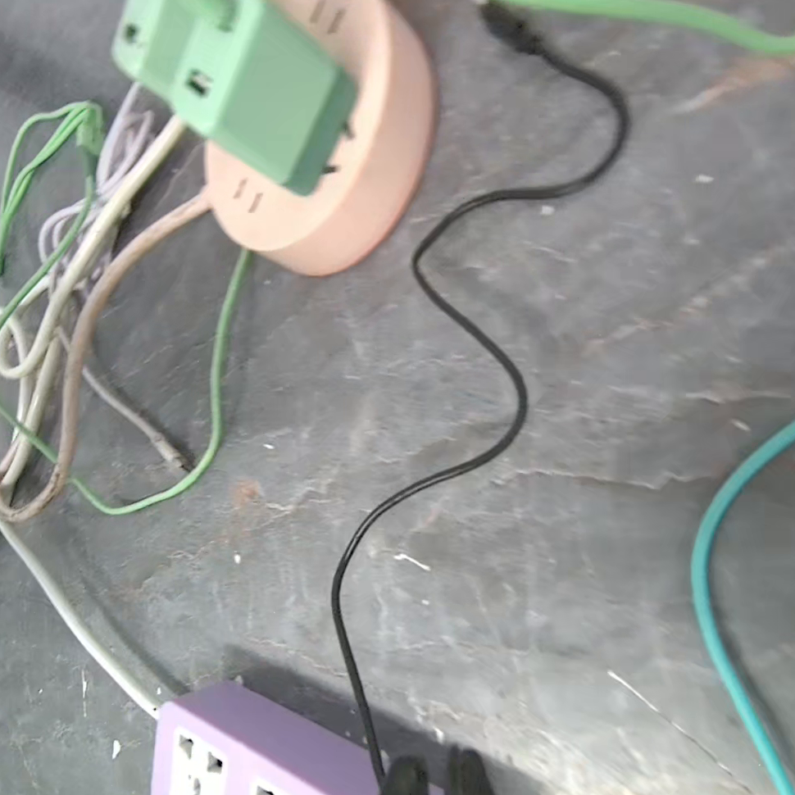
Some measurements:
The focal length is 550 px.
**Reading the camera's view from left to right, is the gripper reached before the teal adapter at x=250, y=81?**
No.

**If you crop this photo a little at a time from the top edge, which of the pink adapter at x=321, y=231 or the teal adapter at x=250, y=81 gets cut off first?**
The teal adapter.

